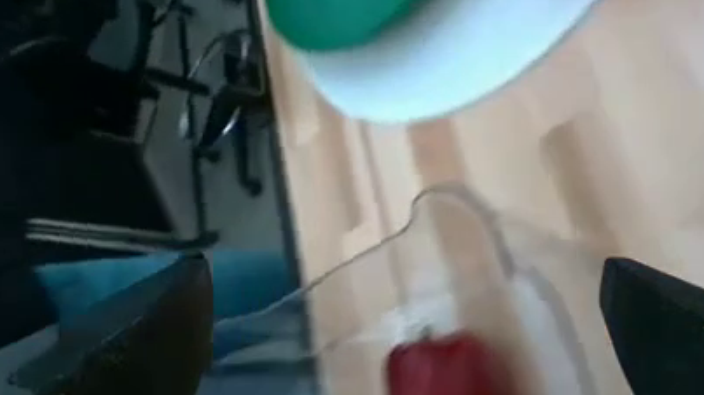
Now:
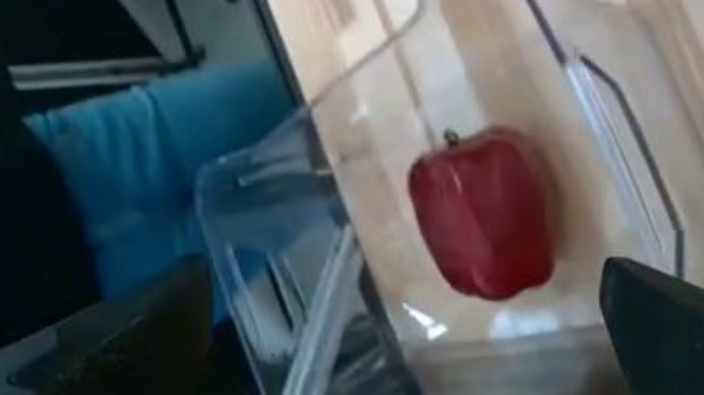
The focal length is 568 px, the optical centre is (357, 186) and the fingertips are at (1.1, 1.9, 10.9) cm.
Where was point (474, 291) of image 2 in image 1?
out of view
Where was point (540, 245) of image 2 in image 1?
out of view
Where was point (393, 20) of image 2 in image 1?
[391, 225]
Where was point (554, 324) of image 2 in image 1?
out of view
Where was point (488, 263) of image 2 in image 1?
out of view
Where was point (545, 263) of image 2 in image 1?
out of view
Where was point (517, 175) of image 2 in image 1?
[481, 376]
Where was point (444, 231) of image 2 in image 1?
out of view
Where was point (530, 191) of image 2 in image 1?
[490, 392]
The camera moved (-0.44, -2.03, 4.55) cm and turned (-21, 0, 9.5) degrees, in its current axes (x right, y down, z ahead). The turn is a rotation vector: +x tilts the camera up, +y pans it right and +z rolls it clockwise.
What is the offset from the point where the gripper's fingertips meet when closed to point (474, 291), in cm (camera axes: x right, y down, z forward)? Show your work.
Same point in image 1: out of view, so can't triangulate
Depth by eye ~ 26.6 cm
Right of the camera = (x - centre x) * depth / focal length = (474 - 357) * 26.6 / 568 = 5.5 cm
Down from the camera = (y - centre y) * depth / focal length = (291 - 186) * 26.6 / 568 = 4.9 cm
From the fingertips = (right, down, depth) - fingertips = (5.5, 4.9, 26.6) - (1.1, 1.9, 10.9) = (4.4, 3.0, 15.7) cm
Would the fingertips close on that exact spot? no
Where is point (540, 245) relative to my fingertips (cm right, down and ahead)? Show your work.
Same point in image 1: out of view, so can't triangulate
Depth by eye ~ 26.6 cm
Right of the camera = (x - centre x) * depth / focal length = (540 - 357) * 26.6 / 568 = 8.6 cm
Down from the camera = (y - centre y) * depth / focal length = (245 - 186) * 26.6 / 568 = 2.8 cm
From the fingertips = (right, down, depth) - fingertips = (8.6, 2.8, 26.6) - (1.1, 1.9, 10.9) = (7.5, 0.9, 15.7) cm
Would the fingertips close on that exact spot? no
